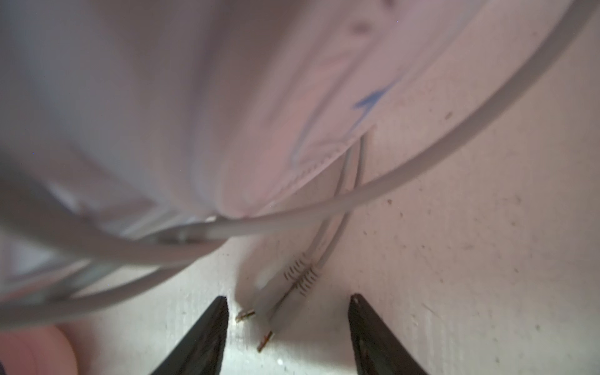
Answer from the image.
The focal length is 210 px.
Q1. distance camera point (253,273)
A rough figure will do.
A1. Around 10 cm.

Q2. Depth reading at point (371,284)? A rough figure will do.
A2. 10 cm or so.

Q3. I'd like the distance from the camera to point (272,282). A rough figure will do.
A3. Approximately 10 cm.

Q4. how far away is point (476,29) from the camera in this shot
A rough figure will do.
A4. Close to 9 cm.

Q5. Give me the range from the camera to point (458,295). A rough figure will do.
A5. Depth: 9 cm.

